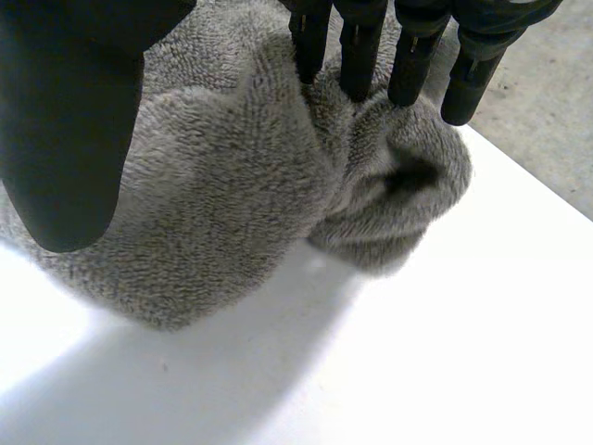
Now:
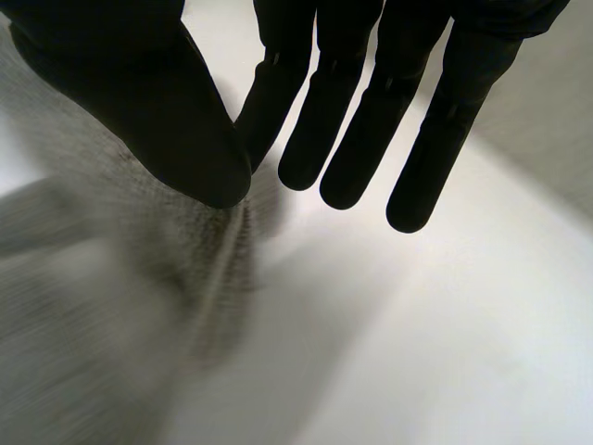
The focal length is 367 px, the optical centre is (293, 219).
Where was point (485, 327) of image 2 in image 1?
[549, 300]
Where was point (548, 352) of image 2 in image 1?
out of view
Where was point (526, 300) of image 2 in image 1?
[573, 278]
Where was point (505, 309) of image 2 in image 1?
[559, 284]
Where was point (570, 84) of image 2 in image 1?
[585, 82]
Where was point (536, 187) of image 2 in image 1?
[547, 181]
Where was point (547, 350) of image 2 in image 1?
out of view
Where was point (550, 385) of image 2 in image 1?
out of view
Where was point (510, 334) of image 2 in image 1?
[570, 307]
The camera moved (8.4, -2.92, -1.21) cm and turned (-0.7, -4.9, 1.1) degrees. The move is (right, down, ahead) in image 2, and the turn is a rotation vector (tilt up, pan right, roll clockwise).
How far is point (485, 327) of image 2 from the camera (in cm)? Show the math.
Match in image 1: (549, 300)
Lens distortion: small
Corrected for the turn = (549, 300) rotated by (0.7, 4.9, -1.1) degrees = (600, 295)
Shift in x = 600 - 485 = 115 px
Pixels from centre = 600 - 293 = 307 px
Depth = (focal length * move right - pixels from centre * move ahead) / shift = (367 * 8.4 - 307 * (-1.21)) / 115 = (3082.8 - (-371.47)) / 115 = 3454.27 / 115 = 30.0 cm
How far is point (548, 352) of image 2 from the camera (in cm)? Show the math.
Match in image 1: out of view, so can't triangulate
Estimated depth ≈ 30.5 cm
